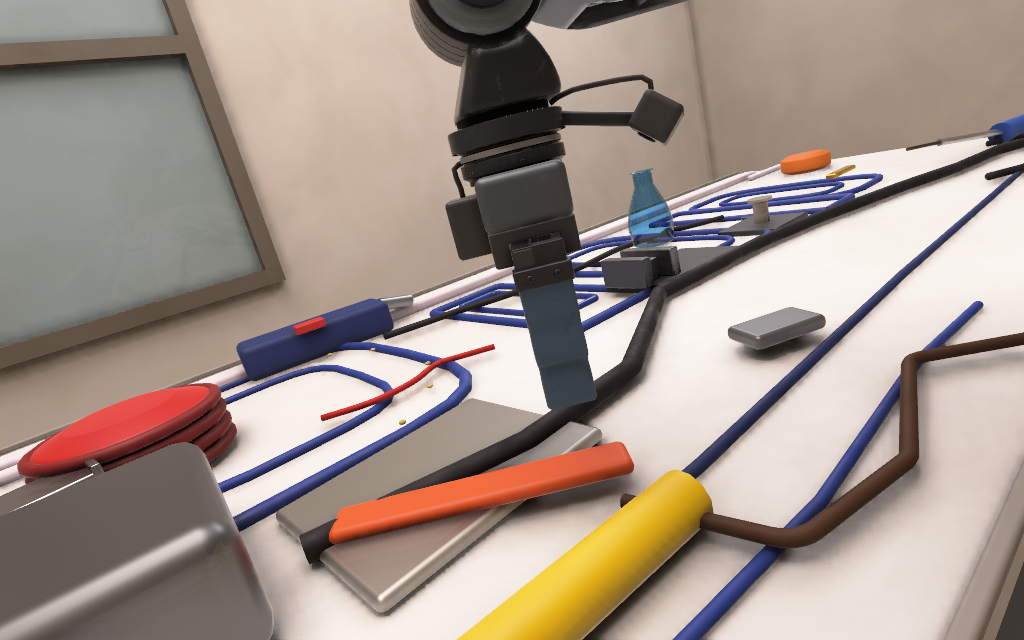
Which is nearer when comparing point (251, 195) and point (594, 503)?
point (594, 503)

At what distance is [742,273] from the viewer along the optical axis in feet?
2.685

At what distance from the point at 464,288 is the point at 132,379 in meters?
1.142

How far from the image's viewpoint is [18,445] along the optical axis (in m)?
0.863

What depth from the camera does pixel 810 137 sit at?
291.6 cm

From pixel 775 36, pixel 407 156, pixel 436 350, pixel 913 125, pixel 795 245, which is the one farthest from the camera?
pixel 775 36

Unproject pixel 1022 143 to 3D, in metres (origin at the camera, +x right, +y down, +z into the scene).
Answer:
(1.122, -0.388, 1.197)

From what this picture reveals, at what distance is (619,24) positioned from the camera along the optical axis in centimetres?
281.1

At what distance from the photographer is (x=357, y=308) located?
0.982 metres

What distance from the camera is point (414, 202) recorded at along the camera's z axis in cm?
215.2

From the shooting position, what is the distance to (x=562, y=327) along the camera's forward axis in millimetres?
295

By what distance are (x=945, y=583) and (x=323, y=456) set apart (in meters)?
0.499

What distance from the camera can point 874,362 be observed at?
0.469 metres

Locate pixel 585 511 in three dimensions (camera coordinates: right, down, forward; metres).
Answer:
(0.050, 0.130, 0.371)

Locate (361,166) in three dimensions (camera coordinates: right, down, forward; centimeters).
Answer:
(-55.5, -56.6, 201.0)

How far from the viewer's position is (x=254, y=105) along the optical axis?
1775 mm

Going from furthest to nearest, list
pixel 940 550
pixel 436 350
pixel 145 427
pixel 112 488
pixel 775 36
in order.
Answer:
pixel 775 36
pixel 436 350
pixel 145 427
pixel 112 488
pixel 940 550

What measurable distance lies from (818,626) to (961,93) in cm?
304.7

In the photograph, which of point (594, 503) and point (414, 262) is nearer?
point (594, 503)

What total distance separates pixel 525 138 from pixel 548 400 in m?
0.147

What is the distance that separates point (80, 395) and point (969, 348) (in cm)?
194.5

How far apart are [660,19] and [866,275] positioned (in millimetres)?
2855

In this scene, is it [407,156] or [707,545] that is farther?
[407,156]
